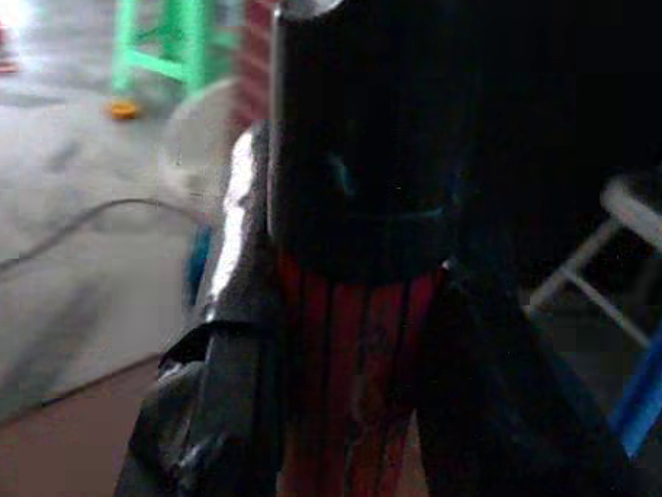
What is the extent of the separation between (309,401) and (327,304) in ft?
0.050

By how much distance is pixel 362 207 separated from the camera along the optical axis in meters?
0.067

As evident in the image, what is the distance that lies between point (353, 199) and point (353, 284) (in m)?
0.011

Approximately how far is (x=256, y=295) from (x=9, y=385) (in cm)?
101.9

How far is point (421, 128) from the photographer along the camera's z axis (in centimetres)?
6.2

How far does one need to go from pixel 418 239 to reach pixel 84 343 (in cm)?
105.7

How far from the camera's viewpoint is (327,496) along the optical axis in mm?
87

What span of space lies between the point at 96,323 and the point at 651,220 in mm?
940

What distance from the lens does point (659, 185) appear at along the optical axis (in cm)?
95.5

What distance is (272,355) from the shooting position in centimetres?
7.7

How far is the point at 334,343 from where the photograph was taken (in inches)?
3.08

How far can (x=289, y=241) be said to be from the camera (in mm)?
72

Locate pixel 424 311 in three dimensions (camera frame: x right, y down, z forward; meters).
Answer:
(0.011, 0.008, 0.073)

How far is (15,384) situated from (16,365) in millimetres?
37

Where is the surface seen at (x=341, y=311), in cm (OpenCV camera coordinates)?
(0.1, 0.8, 7.5)

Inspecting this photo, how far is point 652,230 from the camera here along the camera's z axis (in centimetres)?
92.9

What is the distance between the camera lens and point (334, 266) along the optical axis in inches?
2.82

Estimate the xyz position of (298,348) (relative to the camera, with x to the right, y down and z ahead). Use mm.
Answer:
(-5, 14, 81)
